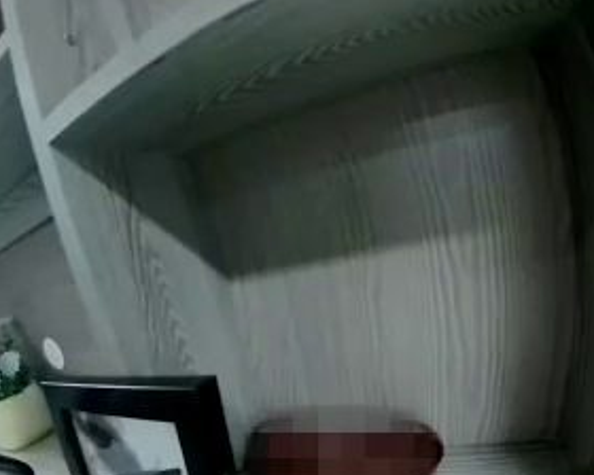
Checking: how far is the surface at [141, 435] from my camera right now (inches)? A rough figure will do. Roughly 4 in from the viewpoint.
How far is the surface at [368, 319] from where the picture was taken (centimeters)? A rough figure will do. Around 23 cm.
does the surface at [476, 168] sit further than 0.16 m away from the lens Yes
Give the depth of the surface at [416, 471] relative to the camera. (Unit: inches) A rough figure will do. I'd say 7 in.
